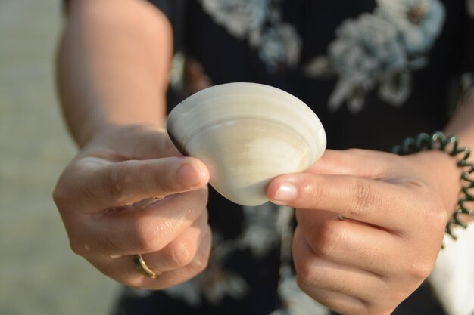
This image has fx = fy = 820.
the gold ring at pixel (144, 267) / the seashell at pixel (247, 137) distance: 94 millimetres.
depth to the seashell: 374 millimetres.
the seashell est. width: 73 millimetres.
